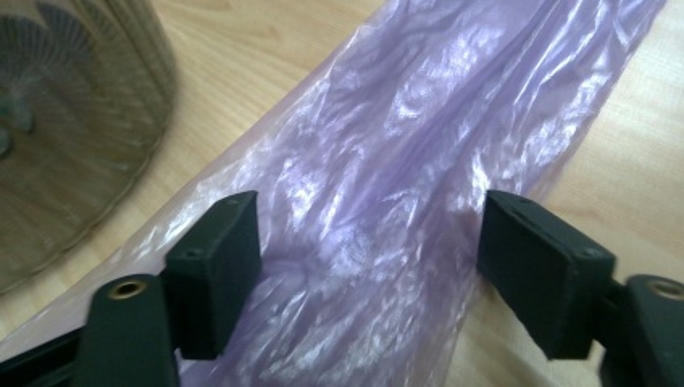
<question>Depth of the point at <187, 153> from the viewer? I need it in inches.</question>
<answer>5.3 in</answer>
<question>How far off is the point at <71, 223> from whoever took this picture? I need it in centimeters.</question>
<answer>11.4 cm</answer>
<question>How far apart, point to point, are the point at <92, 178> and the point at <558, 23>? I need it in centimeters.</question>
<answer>19.4 cm</answer>
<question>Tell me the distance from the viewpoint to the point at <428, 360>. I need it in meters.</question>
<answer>0.093 m</answer>
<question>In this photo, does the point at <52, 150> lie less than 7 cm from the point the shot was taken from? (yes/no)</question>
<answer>No</answer>
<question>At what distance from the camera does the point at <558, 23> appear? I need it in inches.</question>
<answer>6.0 in</answer>
